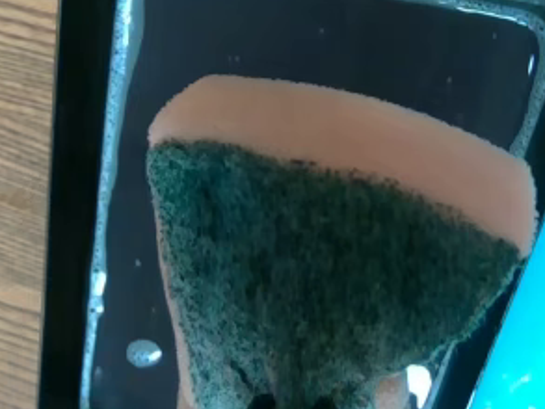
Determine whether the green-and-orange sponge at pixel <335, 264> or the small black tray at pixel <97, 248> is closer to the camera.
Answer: The green-and-orange sponge
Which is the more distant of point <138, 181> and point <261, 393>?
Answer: Point <138, 181>
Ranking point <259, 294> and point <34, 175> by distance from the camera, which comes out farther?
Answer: Point <34, 175>
